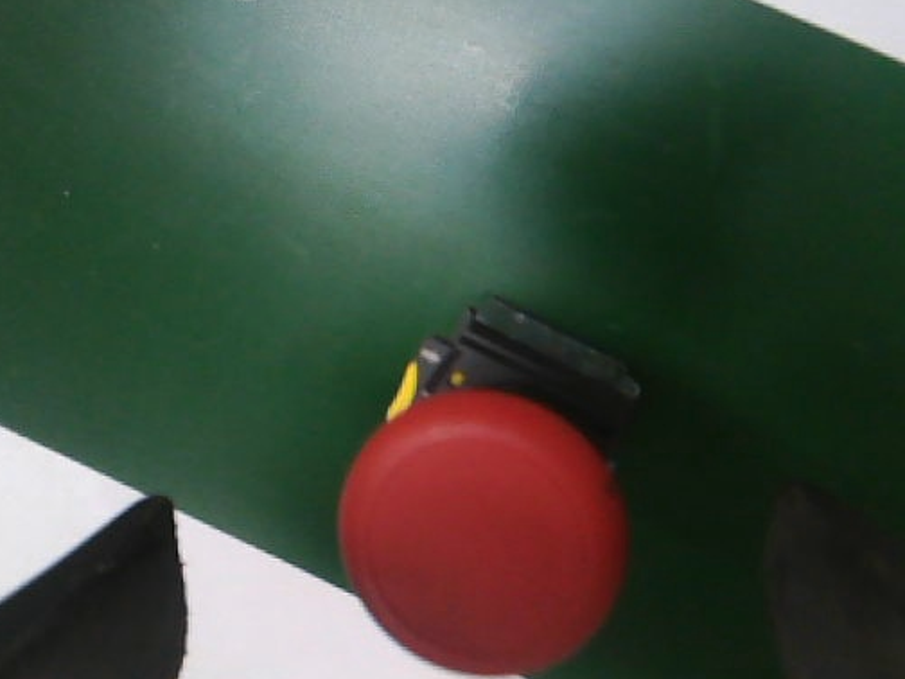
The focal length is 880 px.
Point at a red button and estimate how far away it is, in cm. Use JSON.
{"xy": [485, 521], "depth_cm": 12.3}
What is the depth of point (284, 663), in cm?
29.0
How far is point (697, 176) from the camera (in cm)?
17.6
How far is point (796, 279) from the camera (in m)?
0.176
